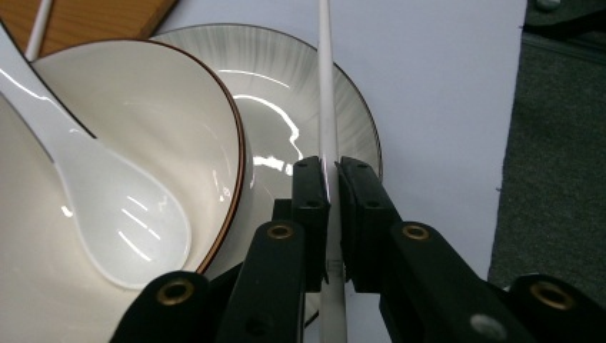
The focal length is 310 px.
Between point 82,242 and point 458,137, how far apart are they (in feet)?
0.63

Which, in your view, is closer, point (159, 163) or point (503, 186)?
point (159, 163)

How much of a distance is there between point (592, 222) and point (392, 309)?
0.98 meters

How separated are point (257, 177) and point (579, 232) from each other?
36.33 inches

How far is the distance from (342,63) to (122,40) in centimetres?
12.7

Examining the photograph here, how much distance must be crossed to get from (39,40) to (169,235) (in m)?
0.20

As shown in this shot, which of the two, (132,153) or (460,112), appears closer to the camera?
(132,153)

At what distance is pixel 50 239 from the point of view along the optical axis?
0.13 m

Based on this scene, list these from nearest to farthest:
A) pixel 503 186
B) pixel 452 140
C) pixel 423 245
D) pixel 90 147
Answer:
pixel 423 245, pixel 90 147, pixel 452 140, pixel 503 186

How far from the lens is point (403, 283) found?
0.207 ft

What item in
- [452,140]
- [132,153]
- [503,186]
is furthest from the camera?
[503,186]

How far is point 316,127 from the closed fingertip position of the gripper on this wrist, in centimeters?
6.4

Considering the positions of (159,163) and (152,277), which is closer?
(152,277)

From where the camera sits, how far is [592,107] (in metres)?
0.87

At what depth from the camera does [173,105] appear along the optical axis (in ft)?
0.46

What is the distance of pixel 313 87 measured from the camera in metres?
0.17

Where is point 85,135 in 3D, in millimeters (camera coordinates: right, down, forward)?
(-88, -15, 125)

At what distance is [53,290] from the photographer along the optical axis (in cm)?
12.5

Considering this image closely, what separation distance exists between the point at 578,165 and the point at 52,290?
3.532ft

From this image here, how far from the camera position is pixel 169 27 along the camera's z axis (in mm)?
225

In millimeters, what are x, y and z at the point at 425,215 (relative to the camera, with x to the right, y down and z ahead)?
(63, 22, 158)

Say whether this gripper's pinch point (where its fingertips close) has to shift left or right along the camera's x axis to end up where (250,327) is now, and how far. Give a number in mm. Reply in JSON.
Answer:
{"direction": "left", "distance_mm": 17}

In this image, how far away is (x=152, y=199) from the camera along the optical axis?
140mm

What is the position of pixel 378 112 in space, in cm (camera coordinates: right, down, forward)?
(4.5, -3.5, 18.5)

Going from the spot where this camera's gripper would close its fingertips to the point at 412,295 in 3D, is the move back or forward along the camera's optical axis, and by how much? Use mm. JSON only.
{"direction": "back", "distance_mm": 53}

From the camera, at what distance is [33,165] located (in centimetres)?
12.6

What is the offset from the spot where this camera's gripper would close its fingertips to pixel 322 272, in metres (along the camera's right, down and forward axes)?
(-0.004, 0.020, -0.031)
